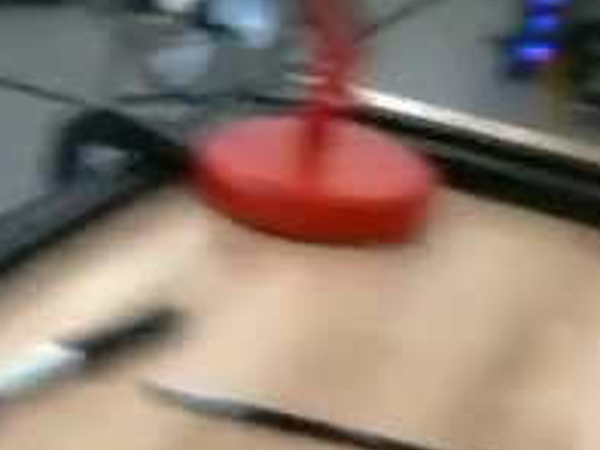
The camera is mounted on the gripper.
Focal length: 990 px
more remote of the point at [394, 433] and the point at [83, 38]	the point at [83, 38]
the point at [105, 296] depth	18.4 inches
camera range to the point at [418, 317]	19.6 inches
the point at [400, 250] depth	22.5 inches
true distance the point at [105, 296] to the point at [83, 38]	144.0 inches
